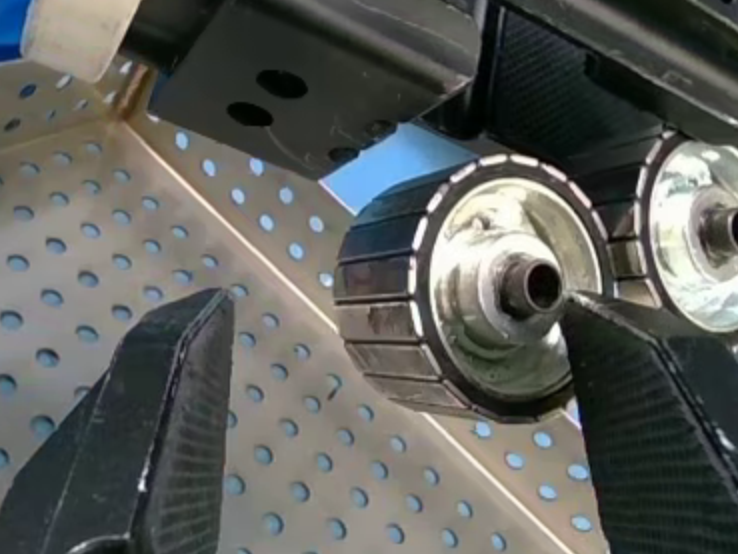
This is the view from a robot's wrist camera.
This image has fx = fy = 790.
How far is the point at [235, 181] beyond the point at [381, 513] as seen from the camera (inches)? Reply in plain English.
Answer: It's 1.7 in deeper.
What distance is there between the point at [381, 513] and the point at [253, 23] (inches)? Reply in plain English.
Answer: About 7.1 in apart.
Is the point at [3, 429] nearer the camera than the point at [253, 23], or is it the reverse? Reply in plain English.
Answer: Should be the point at [253, 23].
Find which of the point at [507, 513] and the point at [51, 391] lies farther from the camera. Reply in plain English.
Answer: Farther: the point at [507, 513]
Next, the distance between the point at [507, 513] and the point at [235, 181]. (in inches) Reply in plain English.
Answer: Approximately 5.6 in.
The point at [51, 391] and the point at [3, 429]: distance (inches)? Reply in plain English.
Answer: Best guess: 0.6 in.
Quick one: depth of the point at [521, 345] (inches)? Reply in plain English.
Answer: 4.2 in.
